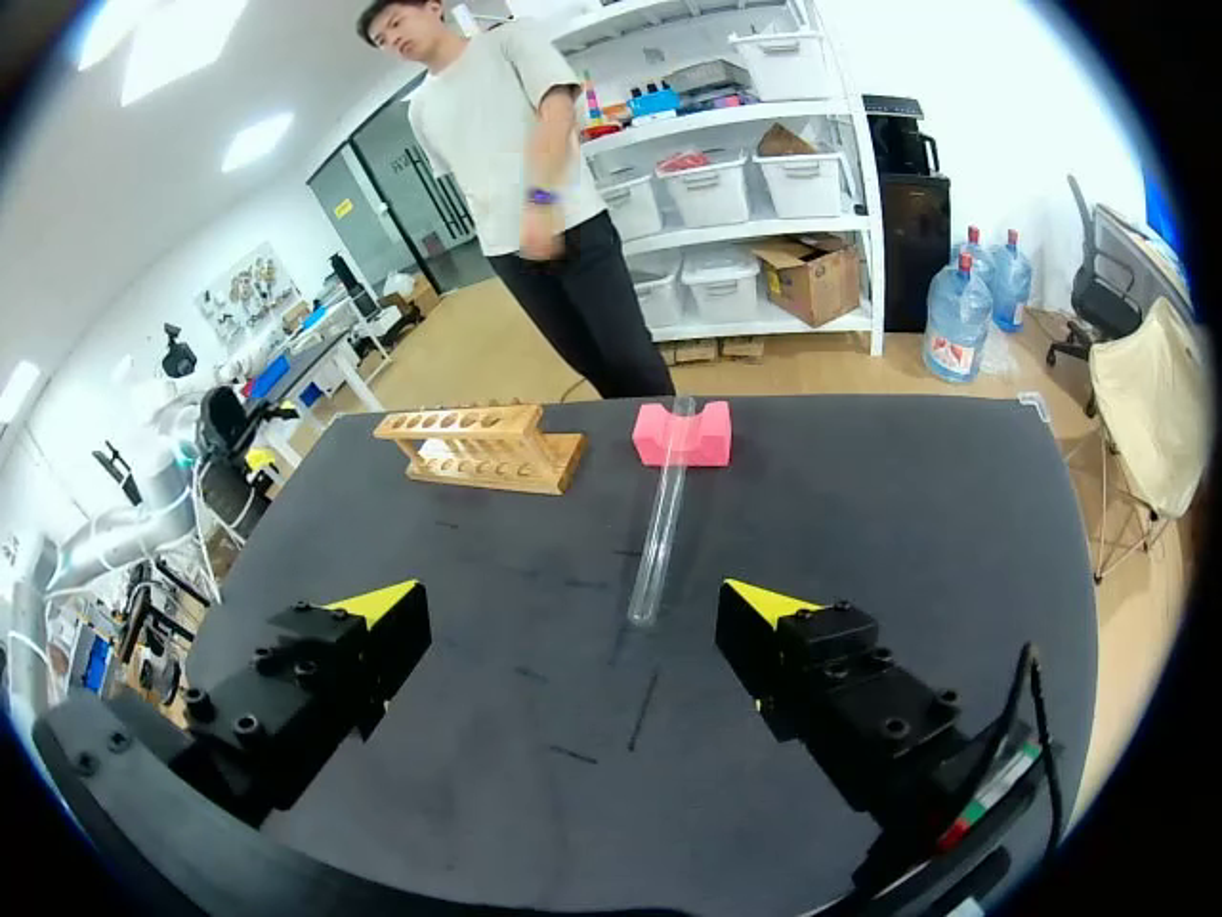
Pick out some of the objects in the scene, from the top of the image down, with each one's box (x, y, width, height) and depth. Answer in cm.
white plastic storage bin: [657, 151, 93, 76]; 109.3 cm
white plastic storage bin: [752, 153, 103, 65]; 94.6 cm
white plastic storage bin: [600, 170, 63, 71]; 123.8 cm
white metal shelf: [622, 201, 249, 57]; 110.5 cm
cardboard box: [752, 237, 109, 90]; 116.7 cm
white plastic storage bin: [682, 246, 78, 77]; 137.7 cm
white plastic storage bin: [630, 254, 54, 75]; 158.1 cm
white metal shelf: [651, 296, 222, 48]; 141.0 cm
cardboard box: [720, 336, 44, 23]; 155.8 cm
cardboard box: [676, 338, 42, 27]; 164.5 cm
pink foam block: [632, 401, 99, 65]; 32.1 cm
wooden test tube rack: [374, 405, 212, 90]; 41.0 cm

